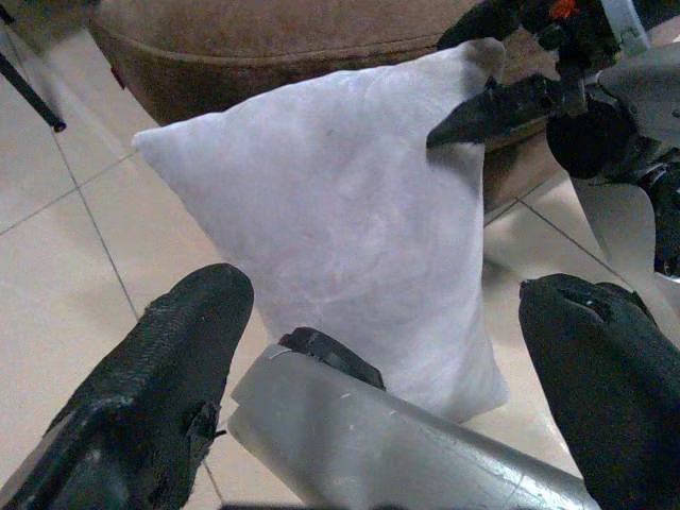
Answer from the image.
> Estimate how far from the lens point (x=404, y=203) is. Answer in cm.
31.8 cm.
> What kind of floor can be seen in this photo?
The floor is covered in light beige tiles with dark lines between them.
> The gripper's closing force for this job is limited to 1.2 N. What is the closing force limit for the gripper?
The gripper's closing force is limited to 1.2 N.
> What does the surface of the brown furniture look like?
It looks like soft, plain brown fabric with a stitched seam running along it.
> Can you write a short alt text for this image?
A robot gripper holds a white pillow by one corner beside a piece of brown upholstered furniture.
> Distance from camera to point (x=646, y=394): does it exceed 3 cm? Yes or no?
Yes.
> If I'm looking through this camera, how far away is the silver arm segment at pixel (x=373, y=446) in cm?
18.8 cm.
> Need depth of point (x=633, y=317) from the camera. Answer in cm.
7.4 cm.
